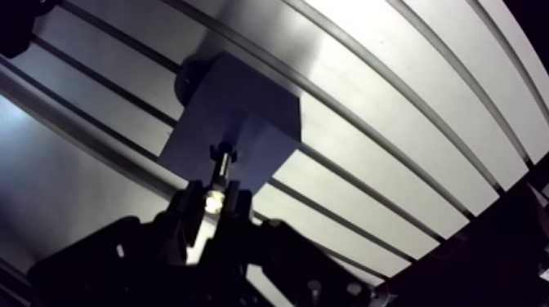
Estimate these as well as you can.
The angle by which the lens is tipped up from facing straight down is 35 deg.
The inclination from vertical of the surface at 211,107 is 86 deg.
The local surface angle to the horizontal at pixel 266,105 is 90 deg.
